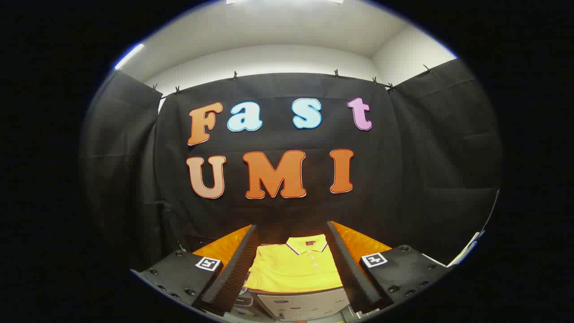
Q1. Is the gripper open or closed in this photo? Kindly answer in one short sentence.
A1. The gripper is open, with its two fingers spread apart.

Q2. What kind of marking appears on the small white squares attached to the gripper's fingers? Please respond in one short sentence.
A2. The small squares bear black-and-white marker patterns.

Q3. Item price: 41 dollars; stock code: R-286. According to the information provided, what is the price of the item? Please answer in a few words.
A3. 41 dollars

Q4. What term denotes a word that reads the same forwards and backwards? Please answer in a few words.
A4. A palindrome

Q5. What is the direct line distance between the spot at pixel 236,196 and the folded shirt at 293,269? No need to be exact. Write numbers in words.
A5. sixty-three centimetres

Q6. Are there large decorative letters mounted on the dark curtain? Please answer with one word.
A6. Yes

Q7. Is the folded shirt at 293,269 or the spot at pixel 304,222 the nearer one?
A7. the folded shirt at 293,269

